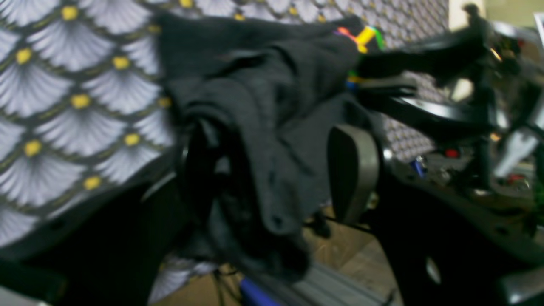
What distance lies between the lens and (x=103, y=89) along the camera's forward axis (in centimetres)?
11.4

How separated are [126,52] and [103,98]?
0.027 m

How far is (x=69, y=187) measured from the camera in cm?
10.8

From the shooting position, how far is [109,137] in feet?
0.384

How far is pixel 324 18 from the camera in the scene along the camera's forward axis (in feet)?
0.743

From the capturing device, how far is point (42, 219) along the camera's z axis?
0.336 feet

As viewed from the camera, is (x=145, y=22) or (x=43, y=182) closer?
(x=43, y=182)

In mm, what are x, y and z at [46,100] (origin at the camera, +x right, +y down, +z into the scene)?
(-102, -24, 100)

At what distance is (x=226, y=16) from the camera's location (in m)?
0.155

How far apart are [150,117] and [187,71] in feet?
0.112

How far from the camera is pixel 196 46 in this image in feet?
0.447

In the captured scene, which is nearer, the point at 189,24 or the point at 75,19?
the point at 75,19

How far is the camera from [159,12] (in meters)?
0.128

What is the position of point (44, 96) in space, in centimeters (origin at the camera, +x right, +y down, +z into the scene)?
(-10.2, -2.6, 10.0)

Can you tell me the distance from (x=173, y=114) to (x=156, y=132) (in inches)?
0.58

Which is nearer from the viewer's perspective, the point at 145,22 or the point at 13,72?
the point at 13,72

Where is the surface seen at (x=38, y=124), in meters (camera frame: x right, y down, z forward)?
(-0.104, -0.013, 0.099)

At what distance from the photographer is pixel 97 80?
11.2 cm

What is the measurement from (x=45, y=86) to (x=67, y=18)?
32 millimetres

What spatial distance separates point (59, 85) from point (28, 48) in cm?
1.7

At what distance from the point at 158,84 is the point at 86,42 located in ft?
0.115
